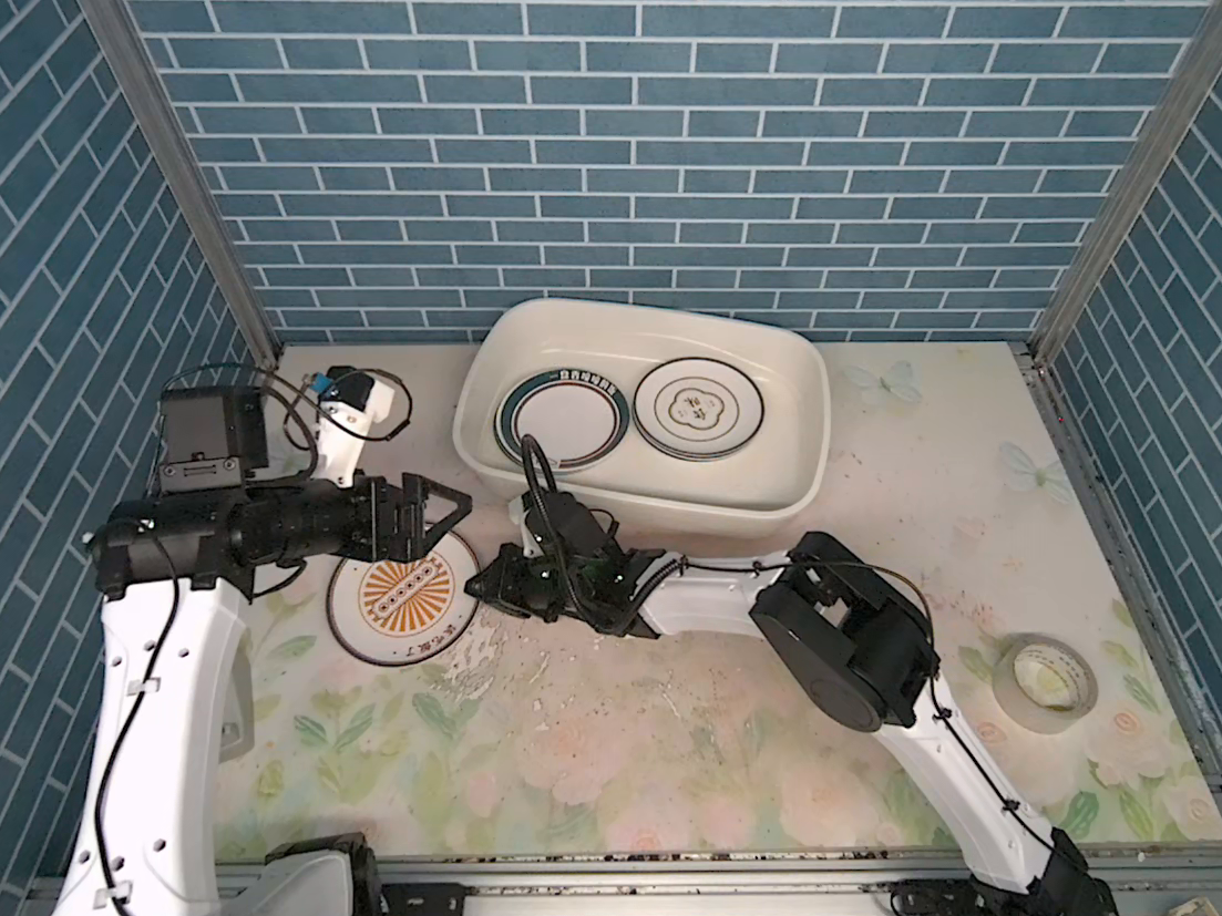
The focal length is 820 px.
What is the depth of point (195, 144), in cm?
100.9
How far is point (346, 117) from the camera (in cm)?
98.2
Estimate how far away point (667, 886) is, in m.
0.787
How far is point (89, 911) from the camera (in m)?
0.376
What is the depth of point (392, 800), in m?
0.826
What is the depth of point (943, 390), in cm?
121.2
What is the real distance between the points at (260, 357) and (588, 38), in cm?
70.0
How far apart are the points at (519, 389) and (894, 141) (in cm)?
58.4
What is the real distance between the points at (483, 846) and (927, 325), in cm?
94.5
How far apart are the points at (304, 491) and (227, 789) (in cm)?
43.7
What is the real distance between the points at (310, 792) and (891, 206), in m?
0.981
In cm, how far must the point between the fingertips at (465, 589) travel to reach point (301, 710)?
21.4
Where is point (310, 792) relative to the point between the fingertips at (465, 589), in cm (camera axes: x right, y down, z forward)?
-13.5, 18.2, -12.3
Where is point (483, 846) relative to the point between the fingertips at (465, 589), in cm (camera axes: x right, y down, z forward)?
4.8, 22.0, -15.7
